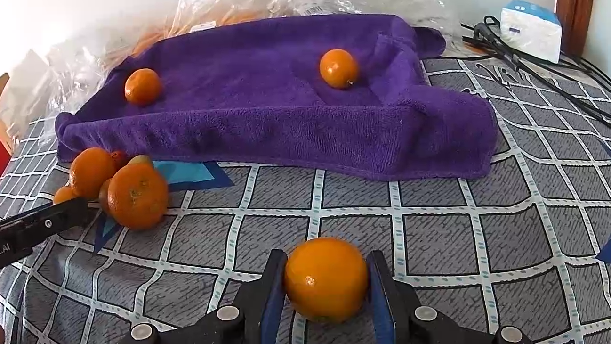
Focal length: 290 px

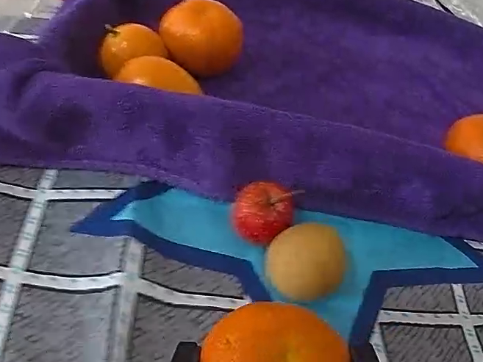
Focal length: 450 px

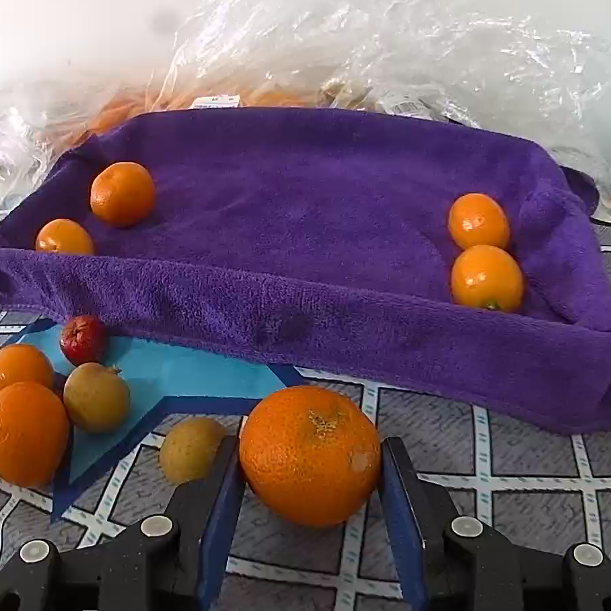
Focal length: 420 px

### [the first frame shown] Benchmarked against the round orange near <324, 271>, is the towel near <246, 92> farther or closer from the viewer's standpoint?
Farther.

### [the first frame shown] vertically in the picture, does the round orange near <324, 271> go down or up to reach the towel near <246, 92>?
Up.

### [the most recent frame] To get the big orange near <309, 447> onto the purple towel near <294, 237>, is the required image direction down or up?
Up.

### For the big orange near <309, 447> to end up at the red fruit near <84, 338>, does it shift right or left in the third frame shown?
Left.

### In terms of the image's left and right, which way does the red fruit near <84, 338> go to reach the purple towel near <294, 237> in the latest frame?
Right.

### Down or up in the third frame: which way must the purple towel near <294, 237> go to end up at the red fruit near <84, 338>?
Down.

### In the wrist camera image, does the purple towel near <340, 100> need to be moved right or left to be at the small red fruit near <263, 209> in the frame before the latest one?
Left.

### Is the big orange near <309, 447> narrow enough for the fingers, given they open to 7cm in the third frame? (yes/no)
Yes.

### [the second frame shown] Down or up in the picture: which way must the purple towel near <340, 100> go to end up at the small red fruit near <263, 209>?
Down.

